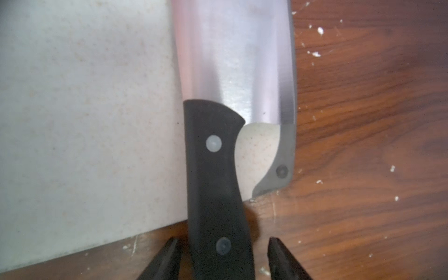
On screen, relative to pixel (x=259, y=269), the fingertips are higher.
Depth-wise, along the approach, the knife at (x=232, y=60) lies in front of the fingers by 38 millimetres.
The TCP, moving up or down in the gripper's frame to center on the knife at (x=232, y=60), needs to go 90 millimetres up.
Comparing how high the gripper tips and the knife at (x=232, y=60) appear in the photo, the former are lower.
